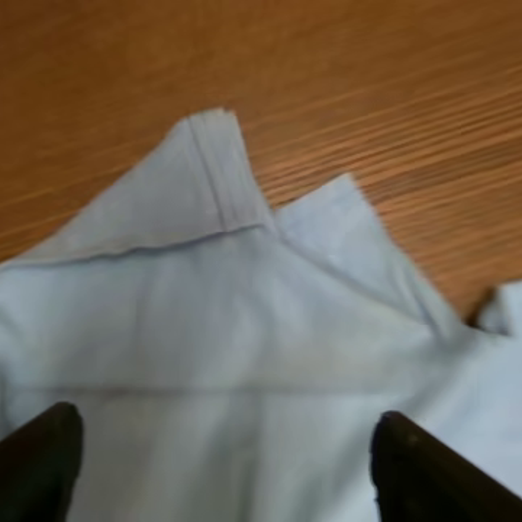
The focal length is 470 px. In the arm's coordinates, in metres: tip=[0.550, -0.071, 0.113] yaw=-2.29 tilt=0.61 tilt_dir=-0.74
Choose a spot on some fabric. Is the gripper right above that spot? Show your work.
Fabric: pixel (234, 325)
Going straight down, the gripper lands at: (225, 376)
Error right in the picture ≈ 0.004 m
Error up in the picture ≈ 0.023 m
Picture right, in the arm's axes = (cos(yaw), sin(yaw)) = (cos(-2.29), sin(-2.29)) = (-0.659, -0.752)
Picture up, in the arm's axes = (-sin(yaw), cos(yaw)) = (0.752, -0.659)
Move = error right * picture right + error up * picture up = 0.004 * (-0.659, -0.752) + 0.023 * (0.752, -0.659) = (0.015, -0.018) m
Goal = tip + move = (0.550, -0.071) + (0.015, -0.018) = (0.565, -0.089) m
Distance to move = sqrt(0.015^2 + (-0.018)^2) = 0.023 m
Lined up (within 0.02 m)? 0.023 >= 0.02, so no
